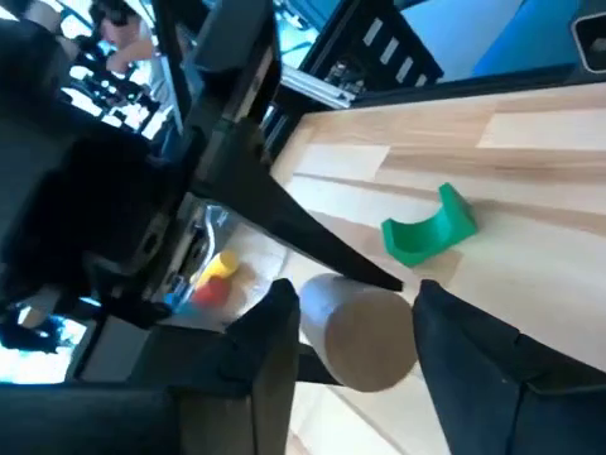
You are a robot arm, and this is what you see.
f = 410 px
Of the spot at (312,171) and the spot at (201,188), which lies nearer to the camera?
the spot at (201,188)
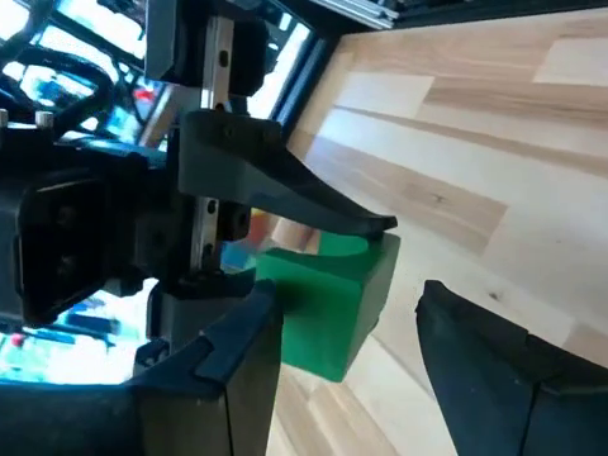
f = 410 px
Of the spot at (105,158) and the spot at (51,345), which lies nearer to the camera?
the spot at (105,158)
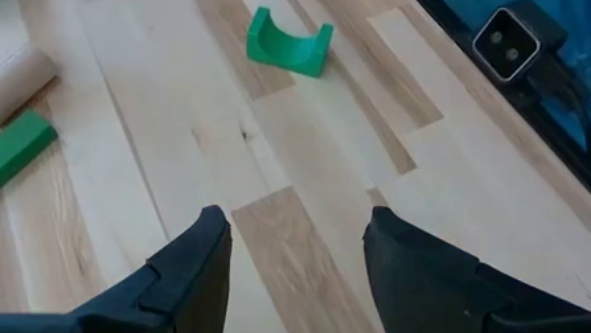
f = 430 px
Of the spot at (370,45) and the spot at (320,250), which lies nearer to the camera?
the spot at (320,250)
